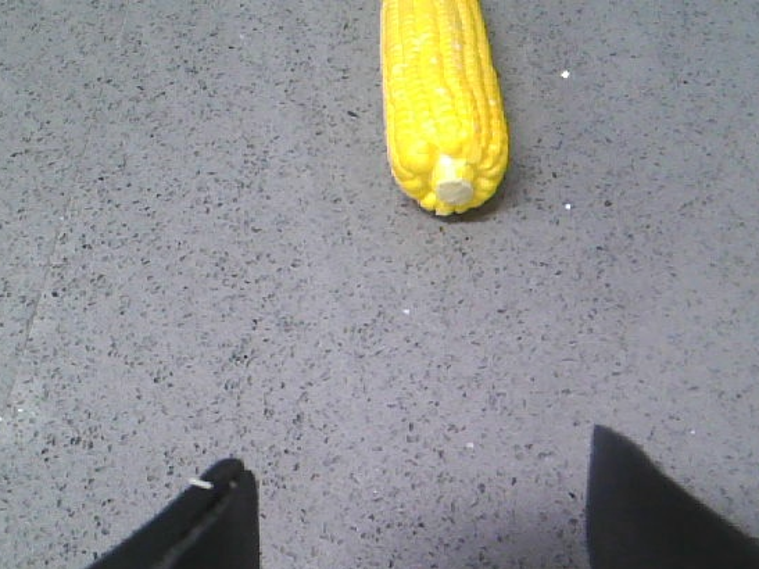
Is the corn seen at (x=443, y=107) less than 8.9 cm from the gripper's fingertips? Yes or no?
no
